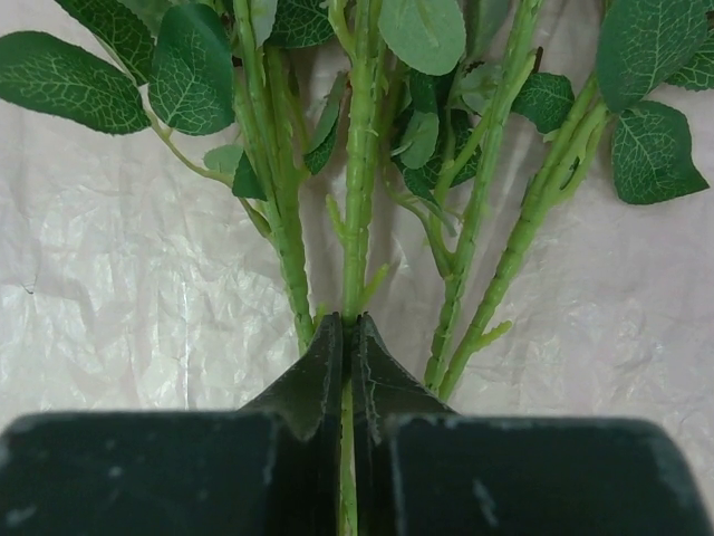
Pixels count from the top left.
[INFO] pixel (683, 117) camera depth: 15.5 cm.
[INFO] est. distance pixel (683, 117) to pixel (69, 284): 21.3 cm.
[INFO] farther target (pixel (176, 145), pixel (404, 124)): Pixel (176, 145).
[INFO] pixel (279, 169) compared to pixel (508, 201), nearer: Pixel (279, 169).
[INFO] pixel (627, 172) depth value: 15.6 cm.
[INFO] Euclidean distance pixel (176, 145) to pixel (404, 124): 7.9 cm.
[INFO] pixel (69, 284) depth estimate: 16.7 cm.
